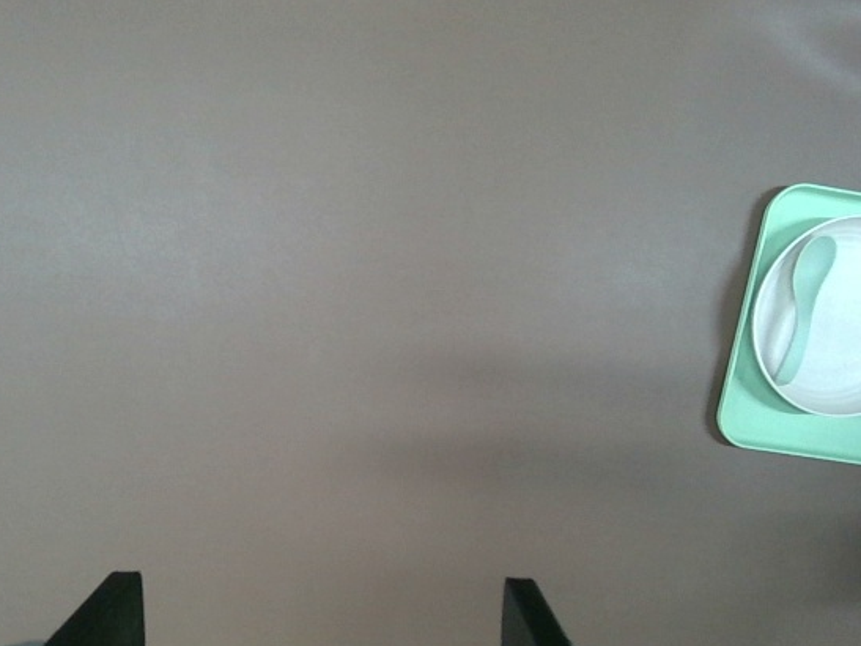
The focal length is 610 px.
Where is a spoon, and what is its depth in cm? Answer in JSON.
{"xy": [814, 263], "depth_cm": 60.9}
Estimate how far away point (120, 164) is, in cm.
56.9
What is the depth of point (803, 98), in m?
0.592
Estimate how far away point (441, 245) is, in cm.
59.3
